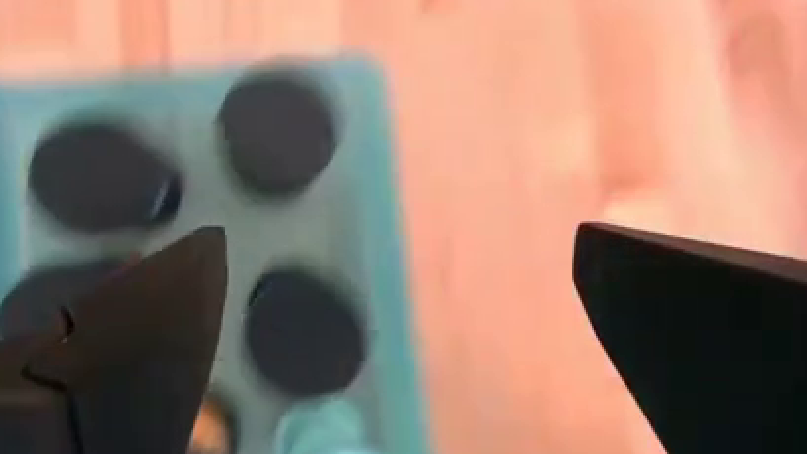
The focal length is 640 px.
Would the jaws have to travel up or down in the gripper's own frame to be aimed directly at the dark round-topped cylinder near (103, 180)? down
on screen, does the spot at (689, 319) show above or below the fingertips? below
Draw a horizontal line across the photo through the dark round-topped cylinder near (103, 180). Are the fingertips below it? yes
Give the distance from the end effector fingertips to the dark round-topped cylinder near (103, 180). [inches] approx. 6.1 inches
